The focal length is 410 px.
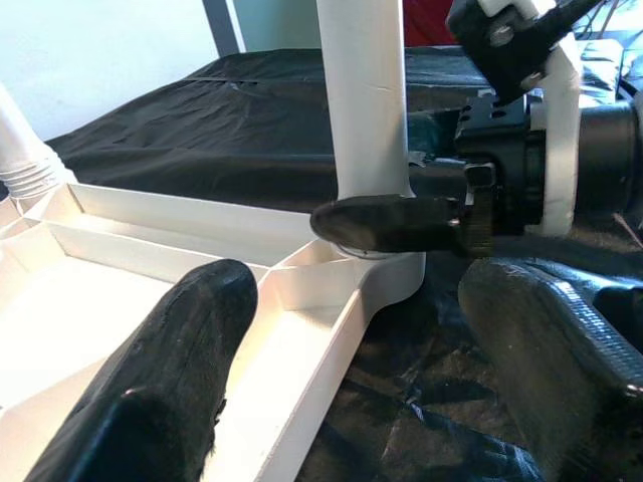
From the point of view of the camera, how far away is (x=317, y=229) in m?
0.21

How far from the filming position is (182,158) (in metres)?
0.41

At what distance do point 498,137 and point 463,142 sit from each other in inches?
0.55

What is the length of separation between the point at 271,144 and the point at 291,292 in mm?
237

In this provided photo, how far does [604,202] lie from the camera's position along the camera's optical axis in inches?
6.37

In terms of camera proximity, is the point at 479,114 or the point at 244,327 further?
the point at 479,114

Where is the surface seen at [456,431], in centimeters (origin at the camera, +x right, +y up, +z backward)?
(5.3, -7.8, -16.5)

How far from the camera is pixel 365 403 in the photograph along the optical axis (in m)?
0.18

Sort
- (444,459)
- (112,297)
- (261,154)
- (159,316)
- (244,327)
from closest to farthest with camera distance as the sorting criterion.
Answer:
1. (159,316)
2. (244,327)
3. (444,459)
4. (112,297)
5. (261,154)

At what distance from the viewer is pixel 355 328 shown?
7.61 inches

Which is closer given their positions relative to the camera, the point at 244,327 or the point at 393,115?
the point at 244,327

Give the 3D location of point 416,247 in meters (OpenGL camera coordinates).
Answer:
(0.041, -0.003, -0.185)

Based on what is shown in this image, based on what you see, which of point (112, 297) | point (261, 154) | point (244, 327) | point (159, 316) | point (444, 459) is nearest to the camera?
point (159, 316)

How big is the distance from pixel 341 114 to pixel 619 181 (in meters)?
0.11

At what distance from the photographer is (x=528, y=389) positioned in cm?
7.6

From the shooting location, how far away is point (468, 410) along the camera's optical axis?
17.1cm

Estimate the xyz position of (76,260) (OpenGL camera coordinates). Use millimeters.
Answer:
(-184, -15, -298)

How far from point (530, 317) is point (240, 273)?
0.06m

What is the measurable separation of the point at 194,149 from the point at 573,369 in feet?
1.45

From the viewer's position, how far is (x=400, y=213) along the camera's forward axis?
7.11 inches

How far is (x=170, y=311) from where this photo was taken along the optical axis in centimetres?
7.1

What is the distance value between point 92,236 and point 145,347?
0.845ft

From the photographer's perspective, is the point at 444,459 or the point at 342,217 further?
the point at 342,217
